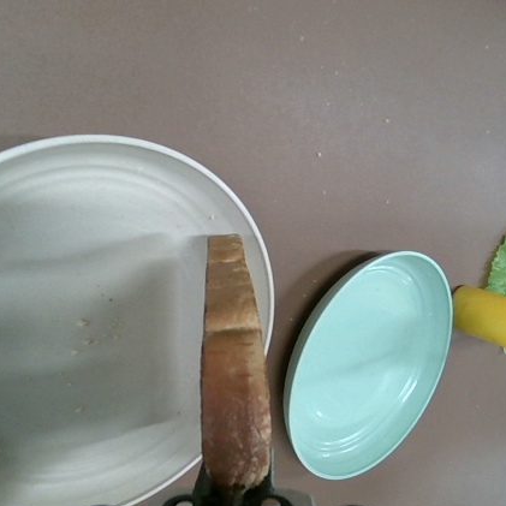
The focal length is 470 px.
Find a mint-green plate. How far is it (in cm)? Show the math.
Location: (365, 367)
Opposite edges: (312, 471), (421, 254)
Apparent size = sqrt((421 - 312)**2 + (471 - 254)**2) = 243 px
Actual size ~ 19.6 cm
Depth = focal length * actual size / apparent size = 470 * 19.6 / 243 = 37.9 cm
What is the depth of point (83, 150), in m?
0.20
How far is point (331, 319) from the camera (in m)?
0.36
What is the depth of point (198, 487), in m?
0.13
